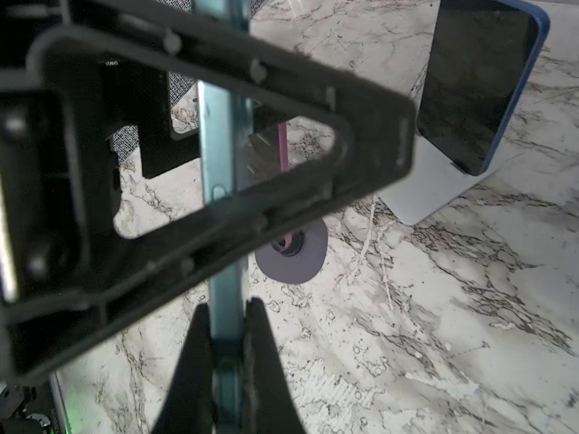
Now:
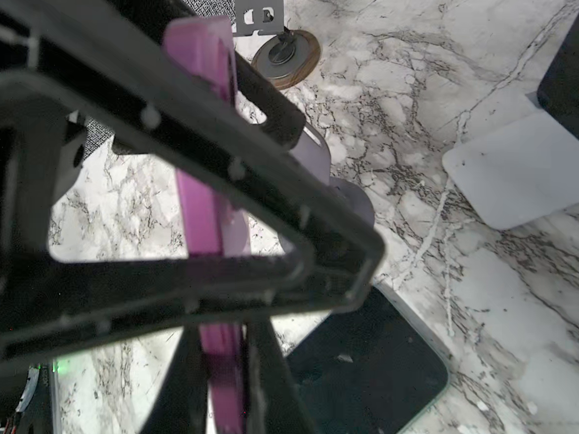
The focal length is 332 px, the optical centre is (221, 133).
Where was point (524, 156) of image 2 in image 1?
[419, 169]
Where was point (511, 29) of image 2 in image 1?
[399, 77]
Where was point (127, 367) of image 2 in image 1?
[141, 407]
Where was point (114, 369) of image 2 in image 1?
[129, 413]
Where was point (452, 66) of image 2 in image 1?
hidden
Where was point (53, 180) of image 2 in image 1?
moved
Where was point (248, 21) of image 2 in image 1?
hidden
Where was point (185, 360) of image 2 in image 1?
on the gripper
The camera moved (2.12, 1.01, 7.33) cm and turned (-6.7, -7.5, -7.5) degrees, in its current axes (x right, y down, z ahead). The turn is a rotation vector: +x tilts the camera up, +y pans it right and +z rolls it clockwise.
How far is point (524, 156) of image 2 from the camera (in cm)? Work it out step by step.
Match in image 1: (419, 169)
Lens distortion: small
Corrected for the turn = (419, 169) rotated by (6.7, 7.5, 7.5) degrees = (476, 162)
Parallax in x = 476 - 524 = -48 px
Pixels from centre = 476 - 221 = 255 px
Depth = (focal length * move right - pixels from centre * move ahead) / parallax = (332 * 2.12 - 255 * 7.33) / (-48) = (703.84 - 1869.15) / (-48) = -1165.31 / (-48) = 24.3 cm
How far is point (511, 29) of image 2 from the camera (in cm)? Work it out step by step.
Match in image 1: (399, 77)
Lens distortion: small, but non-square pixels can throw off triangulation
Depth by eye ≈ 30.7 cm
